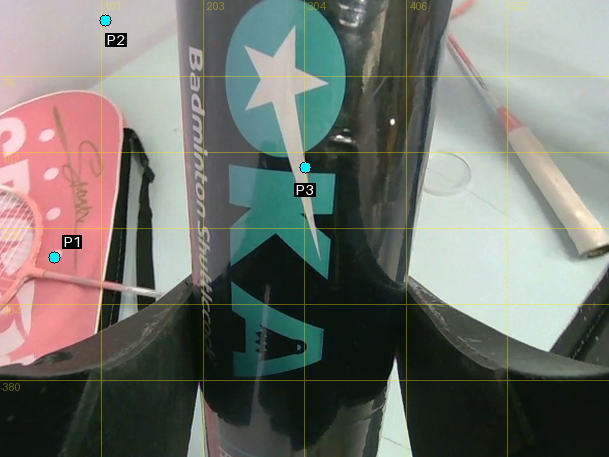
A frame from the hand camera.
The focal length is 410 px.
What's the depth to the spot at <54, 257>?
45.0 cm
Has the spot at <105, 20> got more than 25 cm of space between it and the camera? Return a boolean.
true
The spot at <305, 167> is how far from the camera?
8.6 cm
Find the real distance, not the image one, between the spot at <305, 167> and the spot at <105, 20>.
67.3 cm
